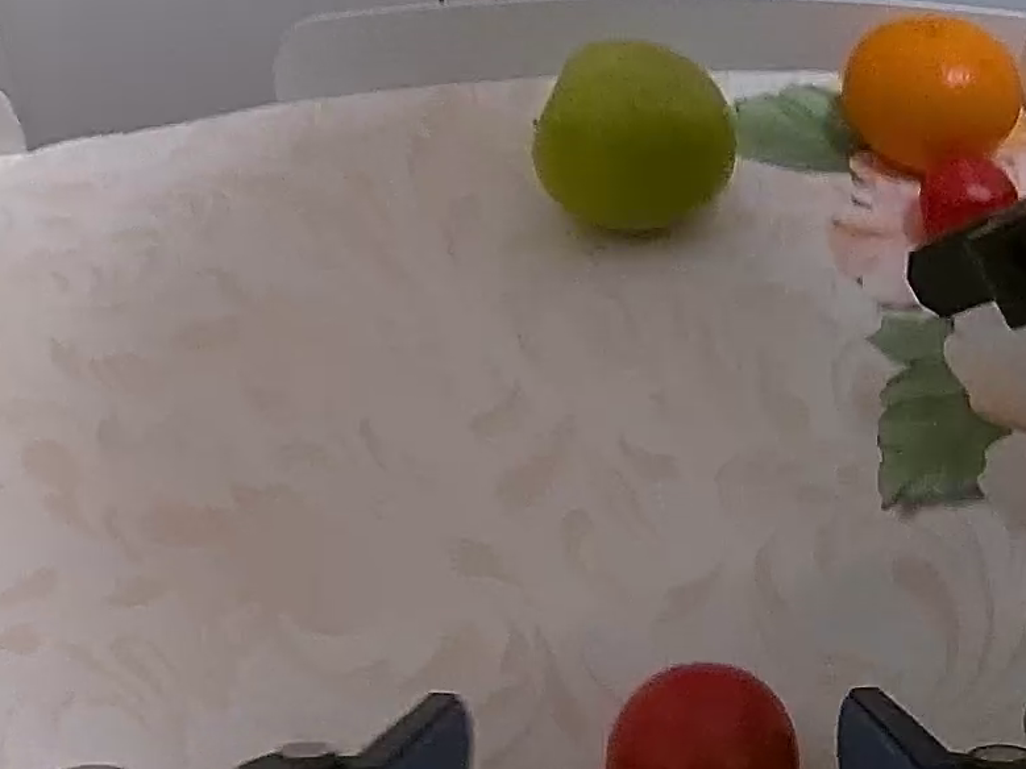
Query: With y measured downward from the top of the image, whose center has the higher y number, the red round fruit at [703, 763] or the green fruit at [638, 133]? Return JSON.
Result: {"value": "the red round fruit"}
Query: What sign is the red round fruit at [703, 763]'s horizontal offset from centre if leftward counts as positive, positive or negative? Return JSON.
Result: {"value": "negative"}
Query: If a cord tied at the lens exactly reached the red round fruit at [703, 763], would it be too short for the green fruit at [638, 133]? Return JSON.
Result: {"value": "yes"}
